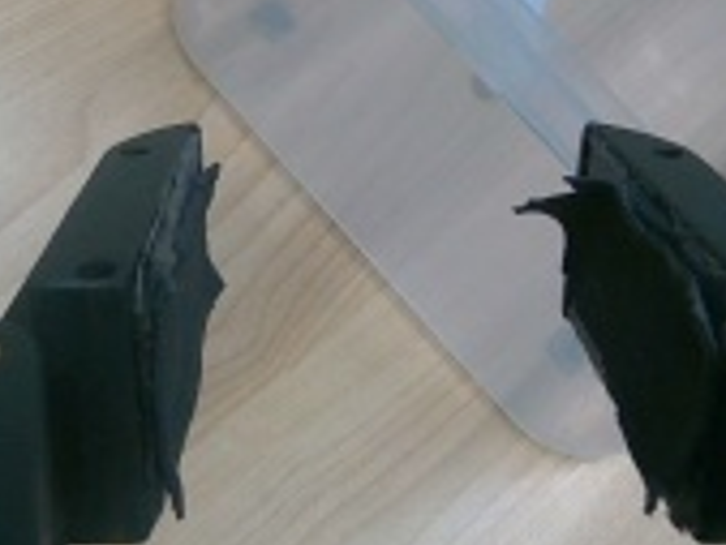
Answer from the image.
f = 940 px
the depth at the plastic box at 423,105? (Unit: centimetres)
19.3 cm
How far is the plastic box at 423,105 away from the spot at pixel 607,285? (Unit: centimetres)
9.8 cm
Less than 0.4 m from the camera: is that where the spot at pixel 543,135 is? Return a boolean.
true
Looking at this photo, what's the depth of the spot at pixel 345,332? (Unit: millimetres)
234 mm
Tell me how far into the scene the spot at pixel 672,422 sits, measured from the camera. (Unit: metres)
0.089 m
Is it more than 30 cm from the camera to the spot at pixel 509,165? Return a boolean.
false
